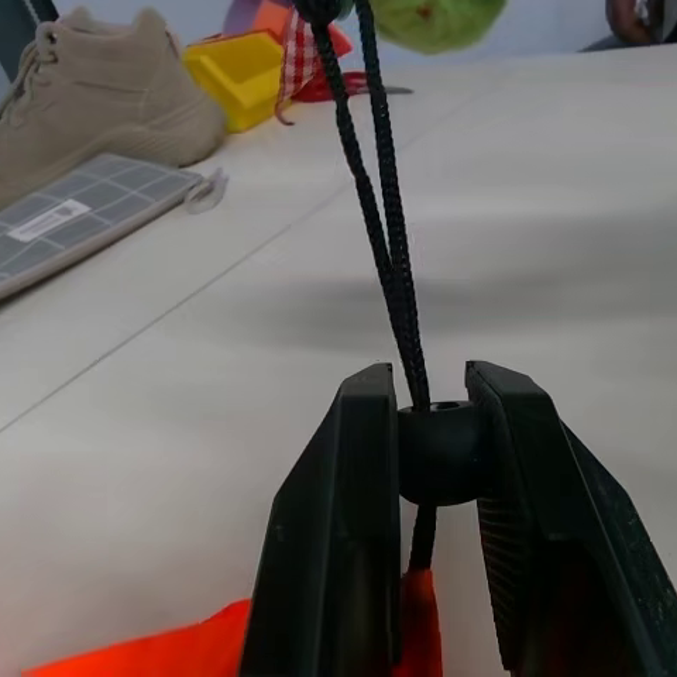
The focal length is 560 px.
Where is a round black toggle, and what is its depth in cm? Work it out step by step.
Position in the image: (440, 440)
Edges: (440, 404), (442, 505)
Span in the image = √((442 - 440)² + (505 - 404)²) = 101 px
True span ≈ 1.5 cm
Depth = focal length · true span / span in the image = 560 · 1.5 / 101 = 8.3 cm
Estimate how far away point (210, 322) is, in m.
0.27
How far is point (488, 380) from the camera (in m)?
0.09
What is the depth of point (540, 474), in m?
0.07
